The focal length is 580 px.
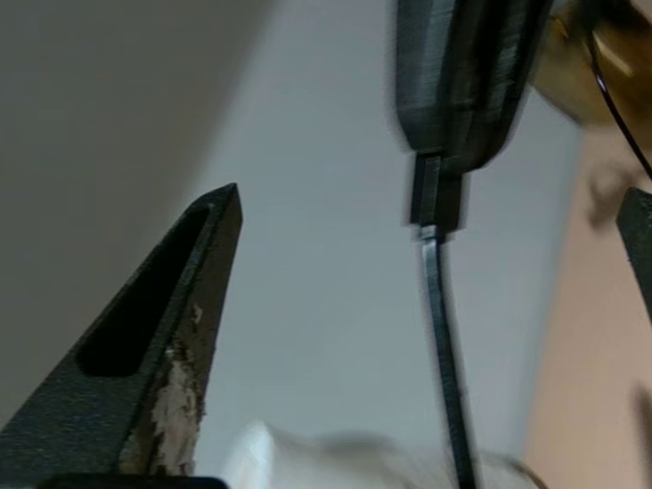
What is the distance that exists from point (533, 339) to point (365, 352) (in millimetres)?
201

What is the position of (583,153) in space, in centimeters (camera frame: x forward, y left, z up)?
(64.5, -30.1, 10.7)

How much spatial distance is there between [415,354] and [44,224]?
1.028ft

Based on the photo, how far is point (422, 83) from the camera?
0.123 m

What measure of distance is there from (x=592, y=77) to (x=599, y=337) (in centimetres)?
26.3

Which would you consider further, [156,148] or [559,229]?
[559,229]

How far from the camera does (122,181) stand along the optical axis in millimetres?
436

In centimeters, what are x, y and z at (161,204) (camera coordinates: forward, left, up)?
(44.5, 12.2, 3.1)

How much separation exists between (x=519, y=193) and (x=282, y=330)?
305mm

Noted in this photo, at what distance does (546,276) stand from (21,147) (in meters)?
0.495

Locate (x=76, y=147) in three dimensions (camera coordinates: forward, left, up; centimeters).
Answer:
(42.6, 17.6, 7.0)

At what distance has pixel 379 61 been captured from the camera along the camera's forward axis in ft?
1.821

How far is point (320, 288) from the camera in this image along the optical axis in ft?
1.606

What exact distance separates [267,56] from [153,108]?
0.363 ft

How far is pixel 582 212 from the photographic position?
2.007 feet

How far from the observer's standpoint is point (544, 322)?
594mm

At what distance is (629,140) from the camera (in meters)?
0.577

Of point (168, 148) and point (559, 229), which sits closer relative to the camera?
point (168, 148)

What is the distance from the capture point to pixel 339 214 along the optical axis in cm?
50.8

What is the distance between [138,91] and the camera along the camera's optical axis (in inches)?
17.72
